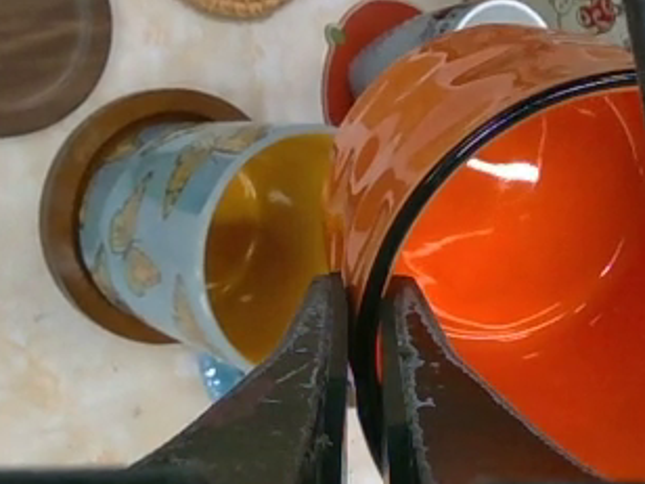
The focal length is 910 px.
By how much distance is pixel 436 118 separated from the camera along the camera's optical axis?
144 millimetres

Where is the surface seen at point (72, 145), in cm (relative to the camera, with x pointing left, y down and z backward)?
(9.9, -3.9, -36.9)

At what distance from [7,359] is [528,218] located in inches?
10.00

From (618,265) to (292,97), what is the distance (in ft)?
0.854

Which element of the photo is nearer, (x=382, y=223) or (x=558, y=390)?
(x=382, y=223)

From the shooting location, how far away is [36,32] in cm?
35.8

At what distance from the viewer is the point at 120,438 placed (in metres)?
0.405

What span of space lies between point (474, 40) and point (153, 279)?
167 millimetres

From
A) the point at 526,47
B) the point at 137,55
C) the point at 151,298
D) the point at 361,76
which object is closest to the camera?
the point at 526,47

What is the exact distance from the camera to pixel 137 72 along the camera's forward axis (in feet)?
1.274

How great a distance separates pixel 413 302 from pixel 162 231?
0.185m

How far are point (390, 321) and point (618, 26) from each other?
0.332 m

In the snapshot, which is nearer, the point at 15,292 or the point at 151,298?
the point at 151,298

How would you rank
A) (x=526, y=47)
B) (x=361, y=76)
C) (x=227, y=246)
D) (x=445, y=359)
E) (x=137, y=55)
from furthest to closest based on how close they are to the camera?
(x=361, y=76) > (x=137, y=55) > (x=227, y=246) > (x=526, y=47) > (x=445, y=359)

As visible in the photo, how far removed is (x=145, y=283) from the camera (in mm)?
318

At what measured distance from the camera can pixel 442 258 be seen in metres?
0.196

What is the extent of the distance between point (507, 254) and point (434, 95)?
5.5cm

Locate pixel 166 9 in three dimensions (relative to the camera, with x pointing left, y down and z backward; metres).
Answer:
(0.067, -0.101, -0.391)

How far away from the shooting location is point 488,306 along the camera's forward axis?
204 millimetres

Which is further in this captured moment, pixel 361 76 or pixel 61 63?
pixel 361 76

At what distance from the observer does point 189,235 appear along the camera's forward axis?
0.282m

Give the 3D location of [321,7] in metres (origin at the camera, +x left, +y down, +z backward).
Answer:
(0.000, -0.113, -0.432)

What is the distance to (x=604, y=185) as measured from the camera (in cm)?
18.5
